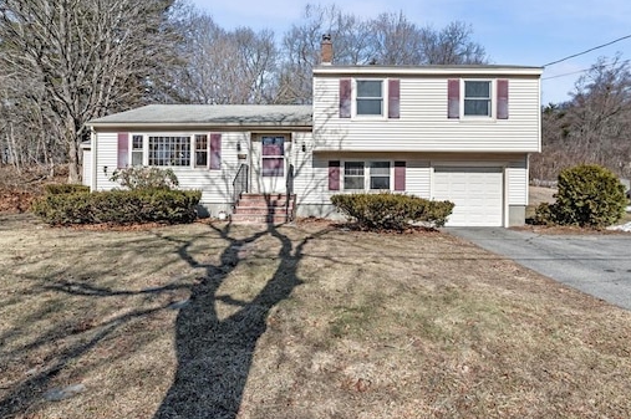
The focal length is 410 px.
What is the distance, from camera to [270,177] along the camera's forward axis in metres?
13.5

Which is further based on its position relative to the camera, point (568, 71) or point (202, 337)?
point (568, 71)

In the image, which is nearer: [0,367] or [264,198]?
[0,367]

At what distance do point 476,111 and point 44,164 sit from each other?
20.1 meters

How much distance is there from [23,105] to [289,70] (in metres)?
17.2

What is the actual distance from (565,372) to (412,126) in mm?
10018

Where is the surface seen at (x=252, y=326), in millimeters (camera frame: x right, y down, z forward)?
(-630, 1166, 4138)

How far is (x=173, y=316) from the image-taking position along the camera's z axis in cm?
440

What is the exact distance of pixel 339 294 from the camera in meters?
5.16

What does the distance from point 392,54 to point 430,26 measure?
450 cm

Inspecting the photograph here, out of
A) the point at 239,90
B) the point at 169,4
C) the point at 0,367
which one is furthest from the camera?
the point at 239,90

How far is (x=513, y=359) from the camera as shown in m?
3.39

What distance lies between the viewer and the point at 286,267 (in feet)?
21.2

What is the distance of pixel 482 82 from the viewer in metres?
12.2

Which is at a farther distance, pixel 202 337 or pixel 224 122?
pixel 224 122

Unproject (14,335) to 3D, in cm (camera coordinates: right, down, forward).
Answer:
(-280, 117, 391)

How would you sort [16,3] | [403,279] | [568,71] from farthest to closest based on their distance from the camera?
1. [568,71]
2. [16,3]
3. [403,279]

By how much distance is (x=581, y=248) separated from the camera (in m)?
9.06

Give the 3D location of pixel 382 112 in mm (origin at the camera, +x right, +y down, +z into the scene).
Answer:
(2065, -2976, 12420)

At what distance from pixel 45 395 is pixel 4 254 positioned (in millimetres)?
5751

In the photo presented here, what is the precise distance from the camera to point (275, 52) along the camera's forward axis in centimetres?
3134

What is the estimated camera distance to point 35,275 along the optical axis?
5.95m

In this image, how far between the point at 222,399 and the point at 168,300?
2.36 m
